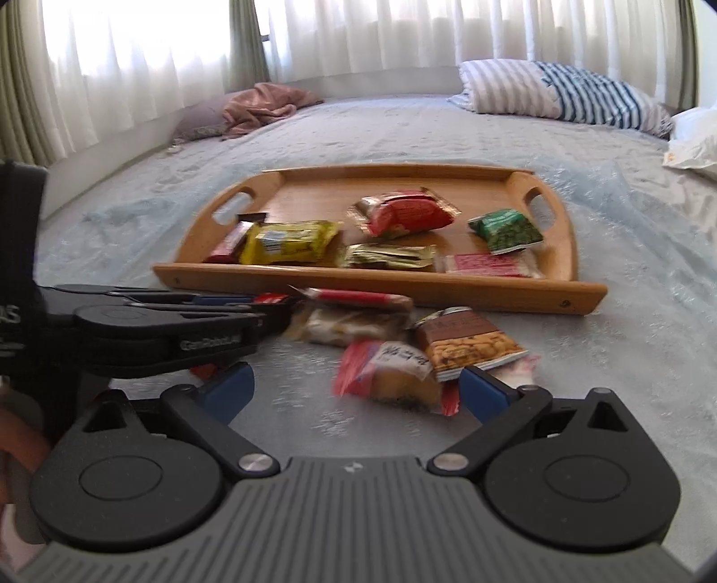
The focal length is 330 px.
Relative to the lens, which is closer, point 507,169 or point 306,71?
point 507,169

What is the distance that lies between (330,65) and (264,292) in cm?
162.8

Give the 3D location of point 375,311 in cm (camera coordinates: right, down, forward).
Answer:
(1.3, 1.6, 20.3)

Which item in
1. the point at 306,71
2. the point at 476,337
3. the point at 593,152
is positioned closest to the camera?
the point at 476,337

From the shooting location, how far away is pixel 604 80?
0.878 meters

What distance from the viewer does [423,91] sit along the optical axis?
55.04 inches

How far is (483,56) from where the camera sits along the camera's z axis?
119.2 centimetres

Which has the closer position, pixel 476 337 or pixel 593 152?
pixel 476 337

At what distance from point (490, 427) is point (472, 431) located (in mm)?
93

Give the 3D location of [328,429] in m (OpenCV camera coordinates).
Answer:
(-0.013, 0.074, 0.160)

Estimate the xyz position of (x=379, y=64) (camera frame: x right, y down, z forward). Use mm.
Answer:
(124, -1067, 1365)

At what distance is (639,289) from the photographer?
204 millimetres

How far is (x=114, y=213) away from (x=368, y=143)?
1.598 feet

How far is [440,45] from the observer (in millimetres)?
1231

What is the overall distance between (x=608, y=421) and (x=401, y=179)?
15.24 inches

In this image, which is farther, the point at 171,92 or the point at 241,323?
the point at 171,92

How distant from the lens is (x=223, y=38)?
1215 millimetres

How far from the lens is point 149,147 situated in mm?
1081

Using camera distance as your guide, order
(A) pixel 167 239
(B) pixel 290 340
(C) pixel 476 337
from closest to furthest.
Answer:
1. (C) pixel 476 337
2. (B) pixel 290 340
3. (A) pixel 167 239

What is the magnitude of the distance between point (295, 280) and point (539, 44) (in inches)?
63.60

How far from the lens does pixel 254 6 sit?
119.4 centimetres

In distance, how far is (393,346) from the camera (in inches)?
6.84
